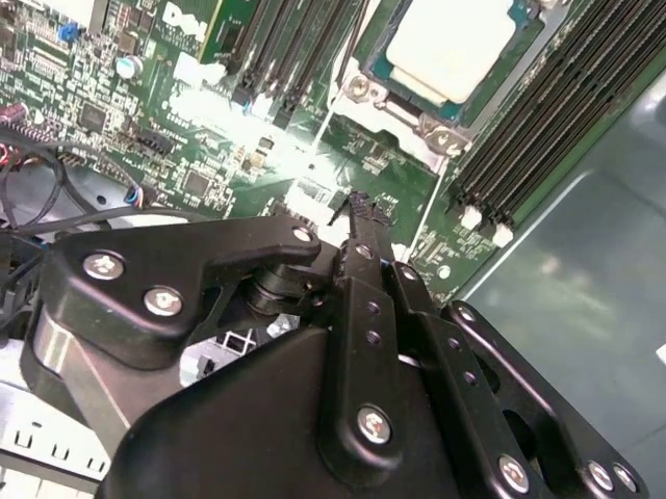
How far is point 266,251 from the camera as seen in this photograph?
0.331ft

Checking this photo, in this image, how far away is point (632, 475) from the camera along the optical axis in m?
0.085

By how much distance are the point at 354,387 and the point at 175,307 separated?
33mm

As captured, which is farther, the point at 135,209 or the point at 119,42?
the point at 135,209

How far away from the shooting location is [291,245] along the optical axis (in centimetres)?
11.0

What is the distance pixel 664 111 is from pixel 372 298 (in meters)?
0.174

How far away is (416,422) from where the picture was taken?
0.076 metres

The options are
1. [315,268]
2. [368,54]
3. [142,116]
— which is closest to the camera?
[315,268]

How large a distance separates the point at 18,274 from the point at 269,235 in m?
0.138

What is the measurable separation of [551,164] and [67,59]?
0.237m

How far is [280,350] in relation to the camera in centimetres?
7.7

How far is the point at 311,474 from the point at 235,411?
0.046 ft

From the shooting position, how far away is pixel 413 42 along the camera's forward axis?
0.567ft

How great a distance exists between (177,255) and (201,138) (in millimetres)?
143

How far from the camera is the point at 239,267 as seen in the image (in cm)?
9.5

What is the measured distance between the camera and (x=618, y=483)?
80 millimetres

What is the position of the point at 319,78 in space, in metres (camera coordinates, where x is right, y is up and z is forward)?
(-0.005, 0.078, 0.189)

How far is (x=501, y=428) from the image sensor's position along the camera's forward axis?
0.075 meters

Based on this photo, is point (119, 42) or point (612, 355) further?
point (612, 355)

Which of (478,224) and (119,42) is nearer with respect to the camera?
(119,42)

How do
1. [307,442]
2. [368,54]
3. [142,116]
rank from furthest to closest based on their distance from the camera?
[142,116], [368,54], [307,442]

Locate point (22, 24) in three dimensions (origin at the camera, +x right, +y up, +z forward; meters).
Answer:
(-0.138, 0.100, 0.183)

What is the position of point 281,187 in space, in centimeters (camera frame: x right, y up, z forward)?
(-2.6, 3.2, 22.0)
